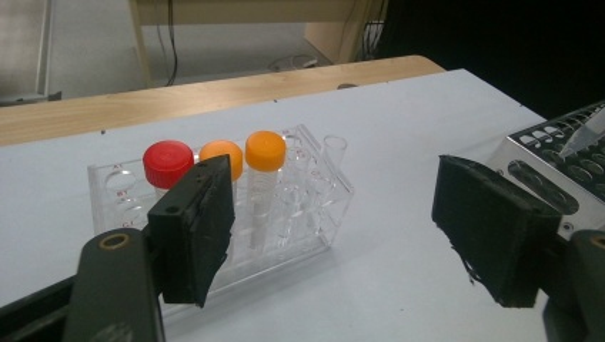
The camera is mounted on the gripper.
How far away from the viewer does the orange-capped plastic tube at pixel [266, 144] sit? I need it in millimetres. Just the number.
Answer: 158
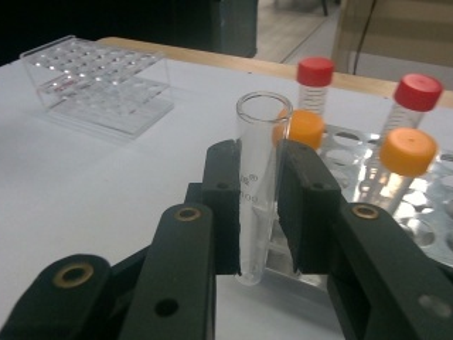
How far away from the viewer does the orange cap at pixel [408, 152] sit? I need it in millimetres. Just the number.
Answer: 123
